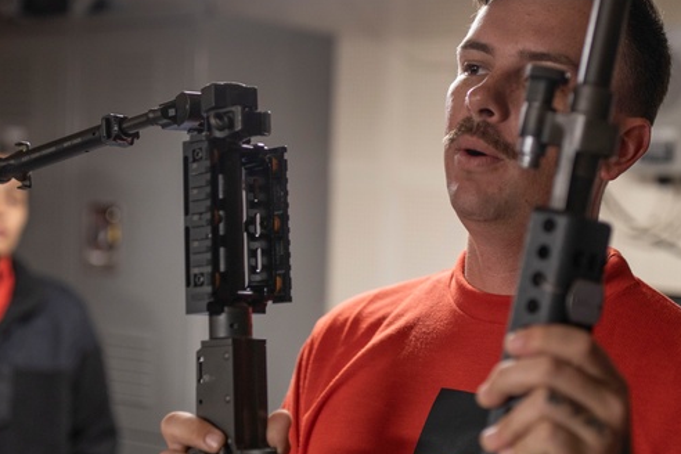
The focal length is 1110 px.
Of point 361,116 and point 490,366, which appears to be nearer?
point 490,366

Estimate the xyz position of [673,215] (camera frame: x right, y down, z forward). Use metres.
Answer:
(0.93, -0.03, 3.05)

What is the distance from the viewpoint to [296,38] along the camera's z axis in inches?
145

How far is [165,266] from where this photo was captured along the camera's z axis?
353 centimetres

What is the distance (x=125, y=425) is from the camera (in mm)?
3694

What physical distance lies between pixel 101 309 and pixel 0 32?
43.0 inches

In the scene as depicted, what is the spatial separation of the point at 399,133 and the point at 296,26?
514 millimetres

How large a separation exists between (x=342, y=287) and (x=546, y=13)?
256 centimetres

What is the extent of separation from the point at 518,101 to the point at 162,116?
42 cm

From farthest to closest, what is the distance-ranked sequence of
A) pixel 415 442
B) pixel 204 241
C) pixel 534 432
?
pixel 415 442
pixel 204 241
pixel 534 432

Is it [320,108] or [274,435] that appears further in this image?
[320,108]

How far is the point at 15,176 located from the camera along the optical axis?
4.14 feet

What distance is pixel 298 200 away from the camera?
145 inches

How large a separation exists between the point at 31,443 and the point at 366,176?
136 centimetres

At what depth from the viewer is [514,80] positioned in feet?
4.29

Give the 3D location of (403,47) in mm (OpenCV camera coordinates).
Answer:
(207, -585, 3634)

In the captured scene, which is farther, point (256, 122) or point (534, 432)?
point (256, 122)

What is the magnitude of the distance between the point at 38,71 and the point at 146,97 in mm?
547

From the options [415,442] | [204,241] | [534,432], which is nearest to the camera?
[534,432]

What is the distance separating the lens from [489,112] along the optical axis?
50.6 inches

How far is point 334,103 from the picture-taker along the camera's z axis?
3841 mm

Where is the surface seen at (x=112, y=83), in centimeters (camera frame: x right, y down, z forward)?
(-73, -46, 367)

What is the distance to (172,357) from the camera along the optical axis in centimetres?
353
